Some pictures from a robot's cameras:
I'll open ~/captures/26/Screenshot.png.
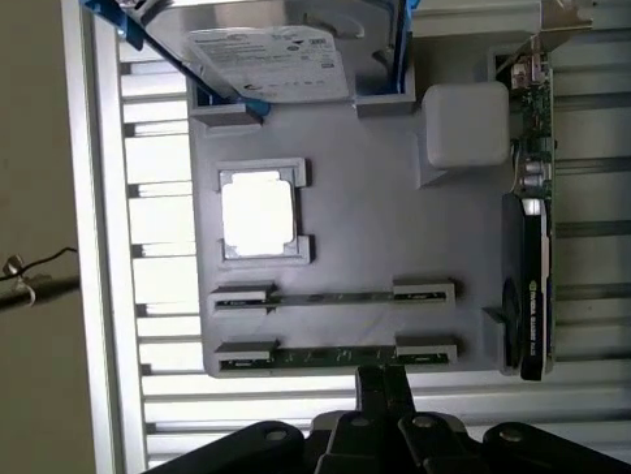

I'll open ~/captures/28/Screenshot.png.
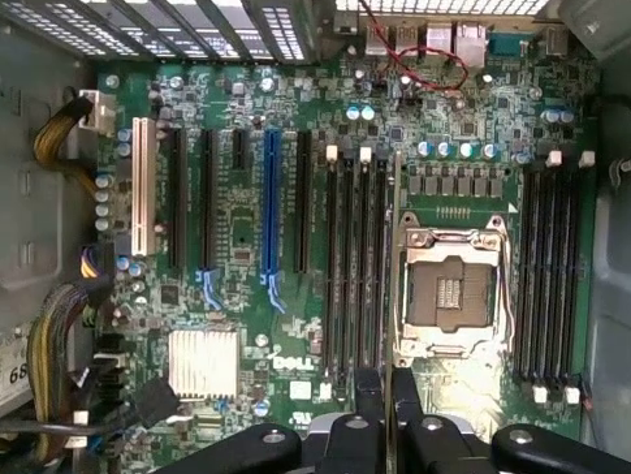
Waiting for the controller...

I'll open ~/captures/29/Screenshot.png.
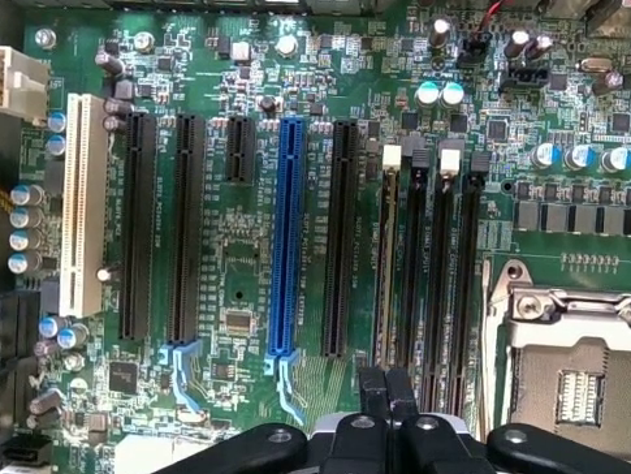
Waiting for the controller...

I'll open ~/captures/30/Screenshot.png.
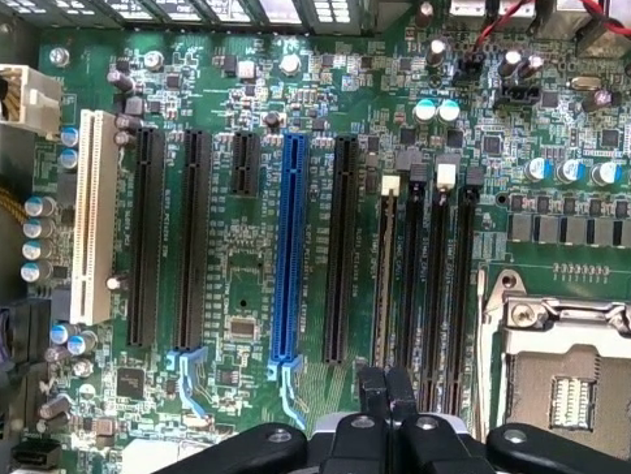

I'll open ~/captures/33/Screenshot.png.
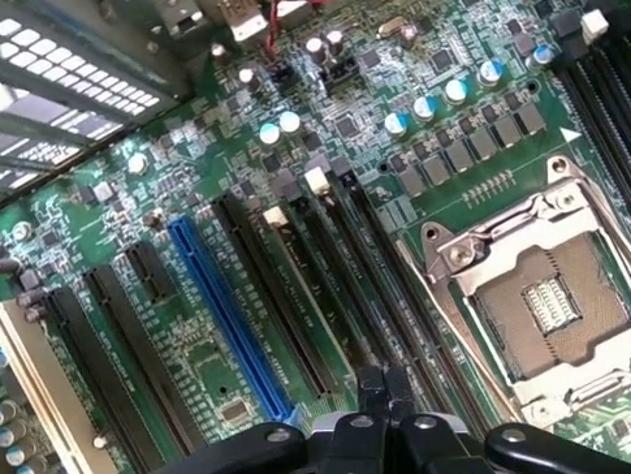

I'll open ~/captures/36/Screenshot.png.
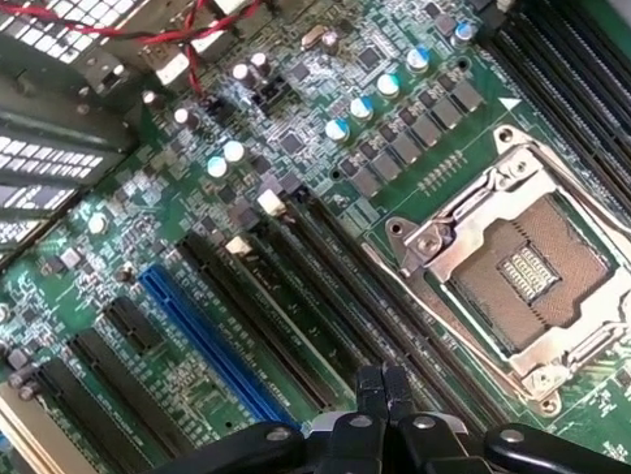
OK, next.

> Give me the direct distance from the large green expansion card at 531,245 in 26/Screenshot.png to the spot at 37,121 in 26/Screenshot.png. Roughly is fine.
1275 mm
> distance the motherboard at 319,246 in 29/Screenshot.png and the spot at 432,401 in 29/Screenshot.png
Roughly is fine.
74 mm
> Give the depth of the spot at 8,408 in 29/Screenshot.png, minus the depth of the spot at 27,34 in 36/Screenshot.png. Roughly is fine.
49 mm
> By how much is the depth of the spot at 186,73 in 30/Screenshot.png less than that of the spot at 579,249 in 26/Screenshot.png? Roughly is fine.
93 mm
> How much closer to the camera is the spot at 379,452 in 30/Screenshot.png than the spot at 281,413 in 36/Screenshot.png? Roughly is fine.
111 mm
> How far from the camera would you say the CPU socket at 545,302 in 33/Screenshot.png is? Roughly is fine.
197 mm
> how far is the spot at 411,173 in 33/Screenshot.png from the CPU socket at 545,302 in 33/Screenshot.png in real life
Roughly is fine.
74 mm
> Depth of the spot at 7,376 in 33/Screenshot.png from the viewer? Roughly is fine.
220 mm
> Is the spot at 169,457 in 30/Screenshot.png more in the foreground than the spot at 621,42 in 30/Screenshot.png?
no
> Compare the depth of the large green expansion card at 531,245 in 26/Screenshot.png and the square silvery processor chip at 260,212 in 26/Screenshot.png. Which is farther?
the square silvery processor chip
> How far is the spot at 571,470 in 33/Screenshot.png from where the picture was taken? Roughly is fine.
88 mm
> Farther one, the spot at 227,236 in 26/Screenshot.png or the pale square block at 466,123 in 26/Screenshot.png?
the spot at 227,236 in 26/Screenshot.png
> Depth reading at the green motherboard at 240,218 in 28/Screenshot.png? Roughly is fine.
334 mm
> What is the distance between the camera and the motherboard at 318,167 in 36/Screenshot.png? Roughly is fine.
207 mm
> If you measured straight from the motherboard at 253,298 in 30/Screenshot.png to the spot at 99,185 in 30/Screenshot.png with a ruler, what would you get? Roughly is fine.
76 mm
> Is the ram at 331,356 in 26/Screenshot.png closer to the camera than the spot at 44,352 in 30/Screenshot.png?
no
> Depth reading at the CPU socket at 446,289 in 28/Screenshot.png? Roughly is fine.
325 mm
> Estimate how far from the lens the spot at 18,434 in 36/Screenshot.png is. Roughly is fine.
210 mm
